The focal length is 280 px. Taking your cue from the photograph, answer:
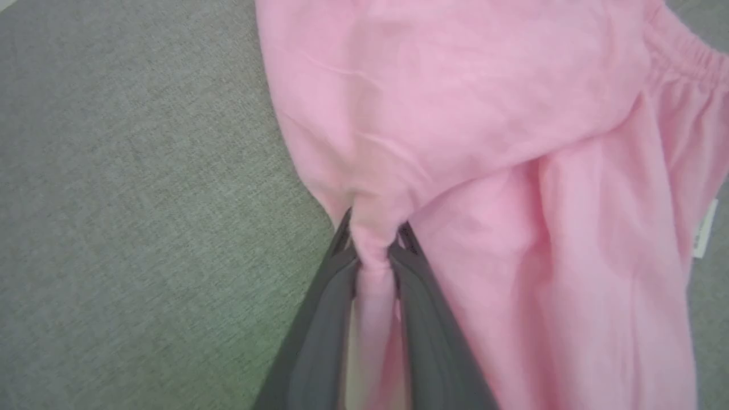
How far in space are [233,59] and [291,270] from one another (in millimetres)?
91

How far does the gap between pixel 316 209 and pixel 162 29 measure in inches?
4.33

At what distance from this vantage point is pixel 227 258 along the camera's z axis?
0.328 ft

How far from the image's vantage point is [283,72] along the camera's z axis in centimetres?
10.9

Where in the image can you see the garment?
(512, 114)

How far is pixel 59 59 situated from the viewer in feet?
0.393

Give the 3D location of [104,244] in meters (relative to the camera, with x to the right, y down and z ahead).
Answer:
(-0.098, 0.019, 0.101)

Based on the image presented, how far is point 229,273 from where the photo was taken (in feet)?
0.325

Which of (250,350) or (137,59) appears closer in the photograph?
(250,350)

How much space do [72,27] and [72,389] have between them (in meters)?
0.159

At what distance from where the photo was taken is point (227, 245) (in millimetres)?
101

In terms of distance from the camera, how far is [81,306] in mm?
97

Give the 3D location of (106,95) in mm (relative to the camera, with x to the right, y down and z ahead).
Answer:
(-110, -42, 114)

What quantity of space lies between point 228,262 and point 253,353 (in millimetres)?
33

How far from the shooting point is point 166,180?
4.16 inches

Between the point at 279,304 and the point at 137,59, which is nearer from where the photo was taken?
the point at 279,304

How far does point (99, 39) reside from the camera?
0.121 metres
